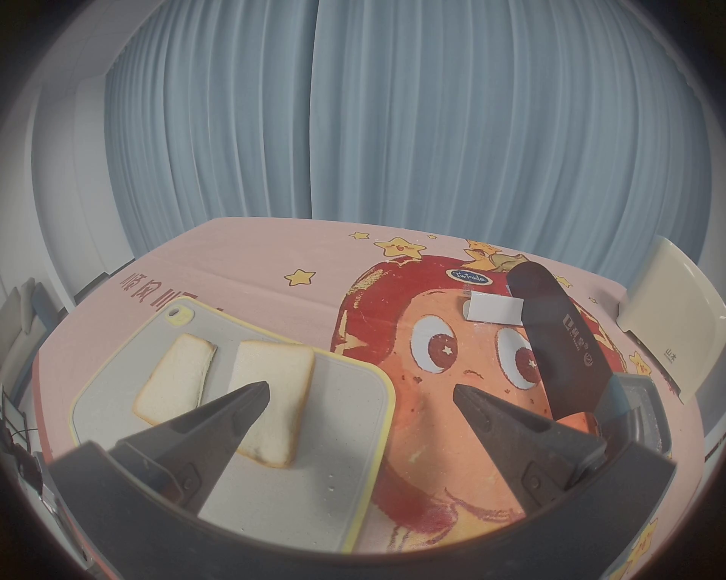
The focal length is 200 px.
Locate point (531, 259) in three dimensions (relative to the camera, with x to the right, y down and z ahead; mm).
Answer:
(342, -62, 320)

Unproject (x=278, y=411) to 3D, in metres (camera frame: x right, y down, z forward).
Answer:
(-0.049, 0.070, 0.097)

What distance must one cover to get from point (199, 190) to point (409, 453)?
161.7cm

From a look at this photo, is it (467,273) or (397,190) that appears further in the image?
(397,190)

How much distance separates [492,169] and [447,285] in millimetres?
748

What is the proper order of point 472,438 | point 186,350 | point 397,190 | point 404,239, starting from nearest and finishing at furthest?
point 472,438
point 186,350
point 404,239
point 397,190

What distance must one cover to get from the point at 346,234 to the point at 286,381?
290mm

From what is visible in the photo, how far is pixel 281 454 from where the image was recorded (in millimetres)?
79

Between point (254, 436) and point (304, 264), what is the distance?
0.208m

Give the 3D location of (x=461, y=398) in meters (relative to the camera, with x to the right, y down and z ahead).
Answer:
(0.050, 0.055, 0.086)

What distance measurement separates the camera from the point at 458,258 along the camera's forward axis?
0.960ft

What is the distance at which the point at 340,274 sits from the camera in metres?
0.238

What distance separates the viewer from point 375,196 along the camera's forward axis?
83.5cm

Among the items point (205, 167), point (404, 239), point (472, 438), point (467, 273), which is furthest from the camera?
point (205, 167)

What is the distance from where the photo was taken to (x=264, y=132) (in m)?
0.715

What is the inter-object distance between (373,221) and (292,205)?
403 mm

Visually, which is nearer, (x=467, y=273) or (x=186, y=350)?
(x=186, y=350)

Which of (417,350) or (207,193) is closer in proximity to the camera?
(417,350)

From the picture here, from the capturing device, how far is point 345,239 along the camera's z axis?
330mm

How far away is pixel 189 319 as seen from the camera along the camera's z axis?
0.158 meters

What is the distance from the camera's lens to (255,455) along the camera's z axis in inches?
3.04

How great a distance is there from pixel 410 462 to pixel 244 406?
0.091 metres

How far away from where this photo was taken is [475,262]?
286 millimetres
